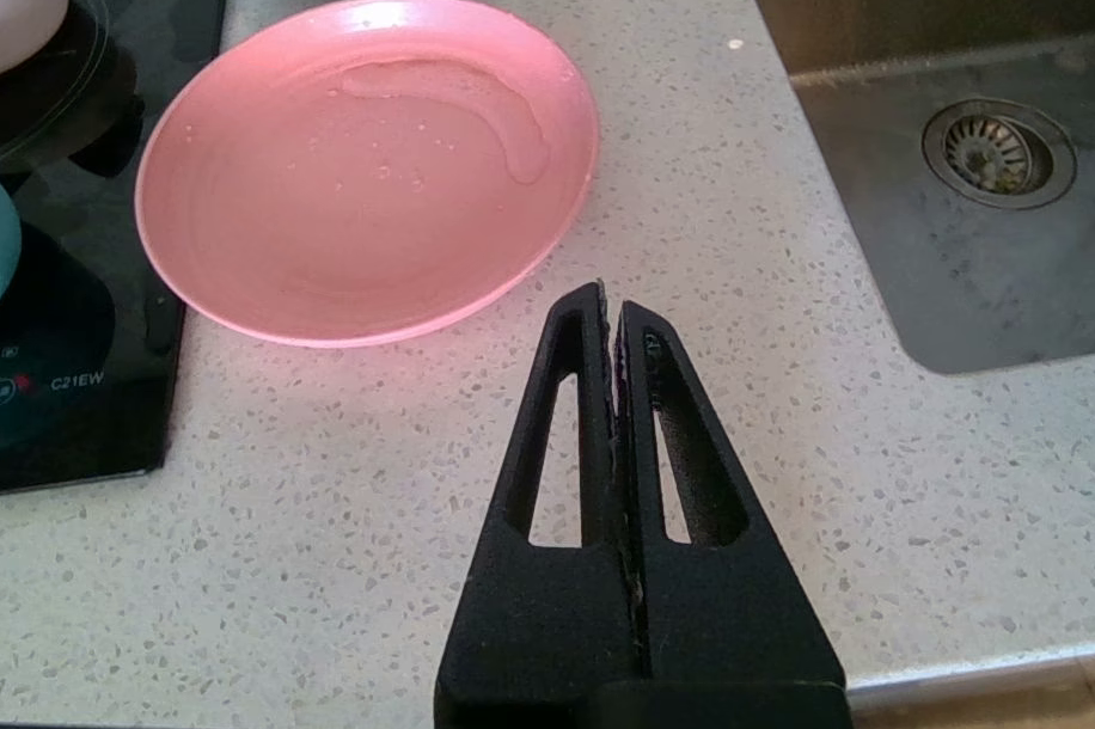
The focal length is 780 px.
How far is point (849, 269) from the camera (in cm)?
31.1
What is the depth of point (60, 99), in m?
0.412
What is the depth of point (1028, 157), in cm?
60.0
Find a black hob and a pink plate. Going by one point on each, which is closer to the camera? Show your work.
Black hob: pixel (34, 411), depth ≈ 31.2 cm
Pink plate: pixel (364, 175), depth ≈ 36.7 cm
Depths: 31.2 < 36.7
Closer: black hob
